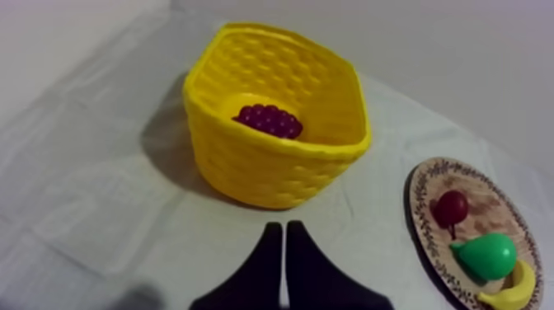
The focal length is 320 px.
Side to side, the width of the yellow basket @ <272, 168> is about 0.182 meters.
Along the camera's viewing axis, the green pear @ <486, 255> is 0.332 meters out.
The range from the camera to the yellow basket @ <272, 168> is 0.287 meters.
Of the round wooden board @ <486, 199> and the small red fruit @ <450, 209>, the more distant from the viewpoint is the round wooden board.
